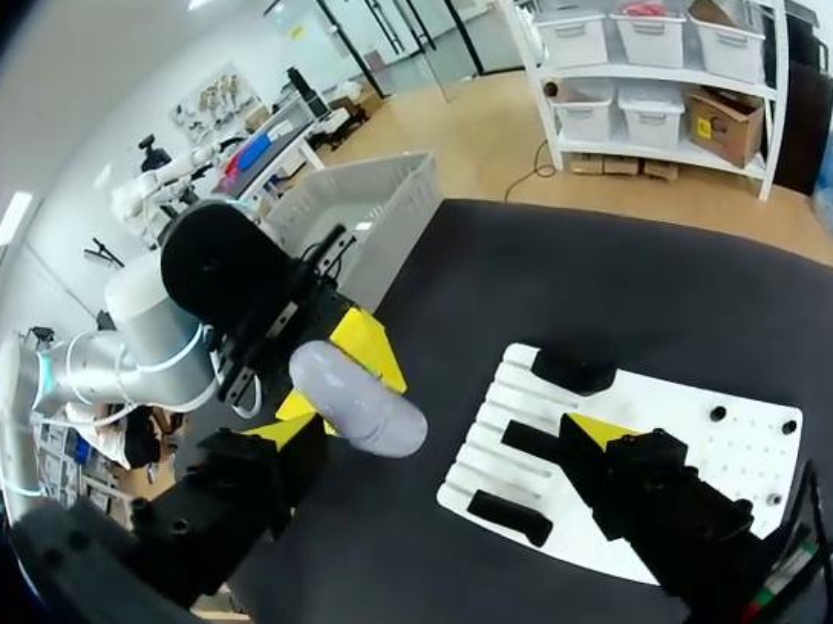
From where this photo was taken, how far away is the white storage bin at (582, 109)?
47.2 in from the camera.
